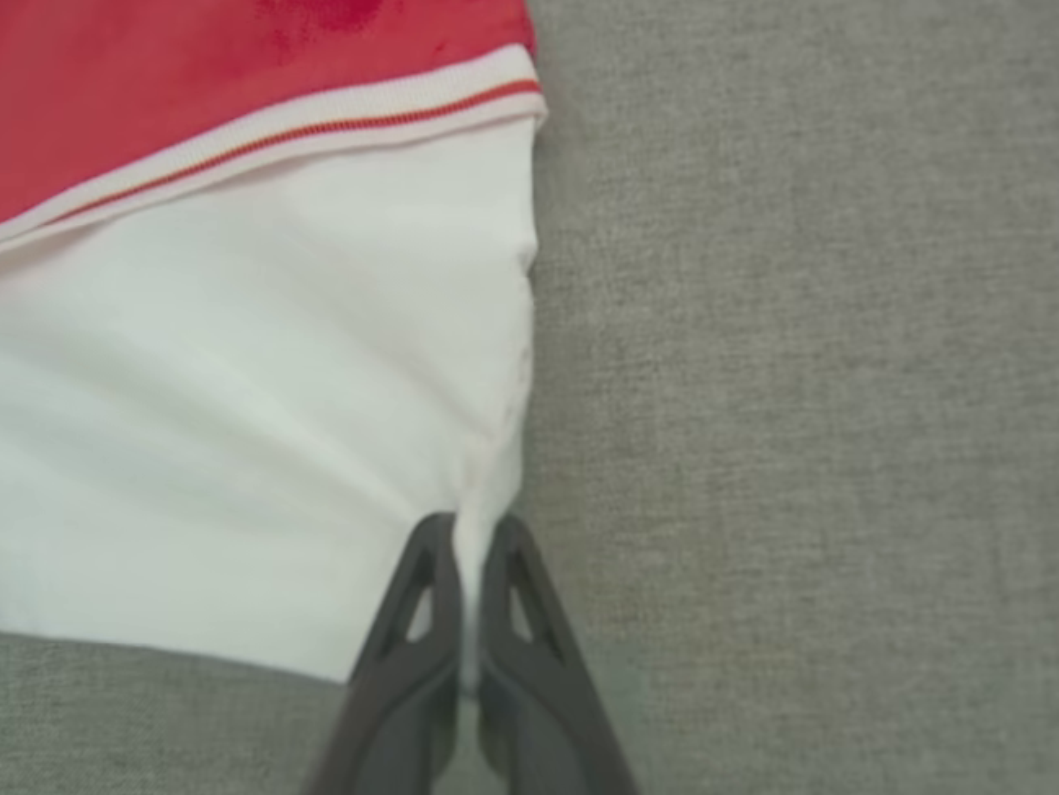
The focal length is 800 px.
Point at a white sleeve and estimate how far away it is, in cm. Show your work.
Location: (173, 420)
Edge pixels: (149, 206), (289, 672)
Size in the image = √((289 − 149)² + (672 − 206)²) = 487 px
True size ≈ 9.7 cm
Depth = focal length × true size / size in the image = 800 × 9.7 / 487 = 15.9 cm
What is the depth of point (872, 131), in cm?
15.6
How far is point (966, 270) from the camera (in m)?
0.148
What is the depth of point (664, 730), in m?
0.146
